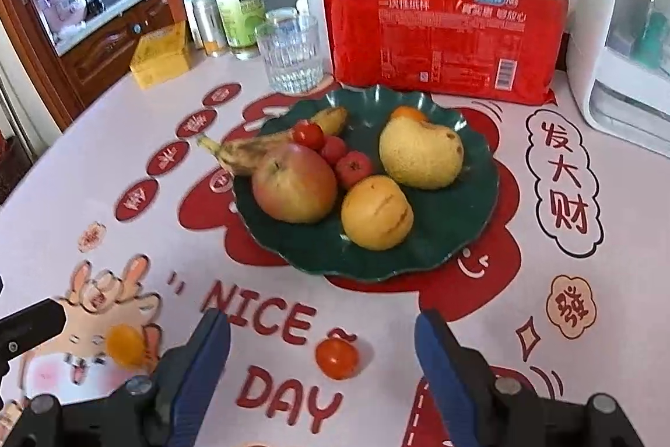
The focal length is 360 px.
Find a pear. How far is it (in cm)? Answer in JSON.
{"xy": [420, 152], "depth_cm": 26.8}
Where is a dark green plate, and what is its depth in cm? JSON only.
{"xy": [467, 222], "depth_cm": 26.5}
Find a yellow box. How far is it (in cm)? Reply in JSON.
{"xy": [160, 55], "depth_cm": 50.7}
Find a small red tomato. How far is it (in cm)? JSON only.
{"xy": [337, 358], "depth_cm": 21.2}
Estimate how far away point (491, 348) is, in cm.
21.9
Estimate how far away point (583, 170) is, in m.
0.306
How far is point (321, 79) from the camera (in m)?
0.455
